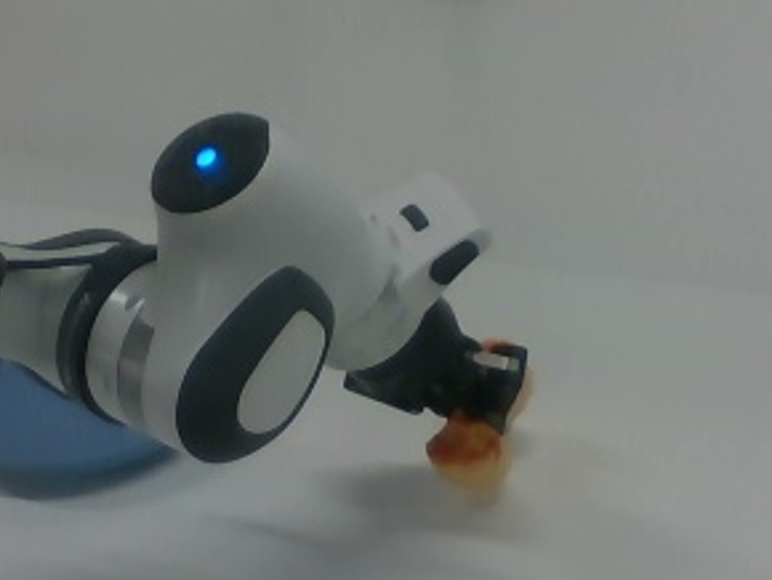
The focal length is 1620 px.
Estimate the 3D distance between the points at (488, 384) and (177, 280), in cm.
30.1
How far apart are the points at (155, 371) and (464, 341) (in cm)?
23.9
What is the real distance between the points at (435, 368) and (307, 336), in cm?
15.2
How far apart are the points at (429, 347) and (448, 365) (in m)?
0.026
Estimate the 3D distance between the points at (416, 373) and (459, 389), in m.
0.065
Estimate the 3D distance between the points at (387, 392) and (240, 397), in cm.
18.2
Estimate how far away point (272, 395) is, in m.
0.843
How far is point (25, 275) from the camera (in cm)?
86.5
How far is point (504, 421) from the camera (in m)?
1.081
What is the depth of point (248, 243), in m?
0.825
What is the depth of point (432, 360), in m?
0.971
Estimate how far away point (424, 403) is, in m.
1.048
